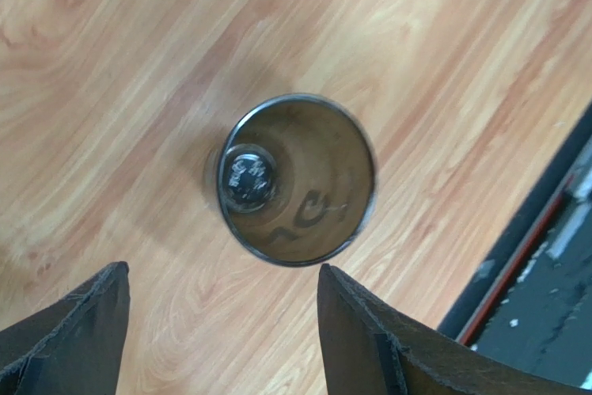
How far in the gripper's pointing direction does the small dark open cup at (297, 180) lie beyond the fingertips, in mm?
162 mm
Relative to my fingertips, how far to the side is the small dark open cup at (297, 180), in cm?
4.9 cm to the right
